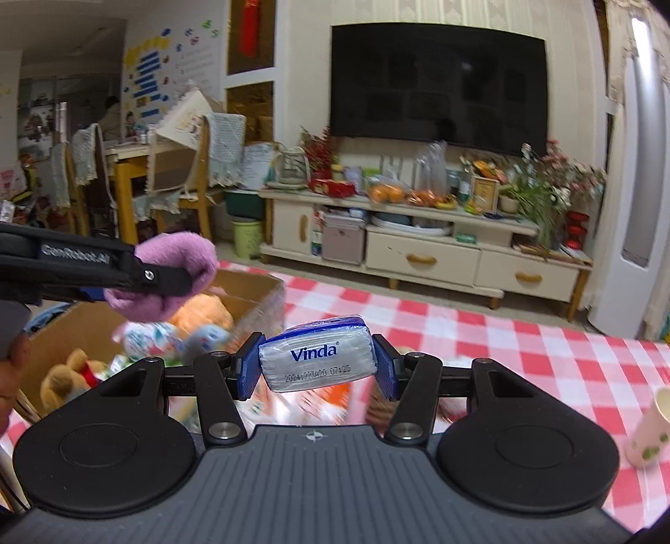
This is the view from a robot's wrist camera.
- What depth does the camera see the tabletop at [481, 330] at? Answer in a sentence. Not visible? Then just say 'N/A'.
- From the lens, the tabletop at [481, 330] is about 0.418 metres away.
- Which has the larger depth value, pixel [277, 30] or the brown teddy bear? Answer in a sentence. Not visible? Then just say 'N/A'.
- When pixel [277, 30] and the brown teddy bear are compared by camera distance, the farther is pixel [277, 30].
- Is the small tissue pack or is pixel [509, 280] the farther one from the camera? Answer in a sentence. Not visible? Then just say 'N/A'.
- Seen from the camera, of the small tissue pack and pixel [509, 280] the further one is pixel [509, 280].
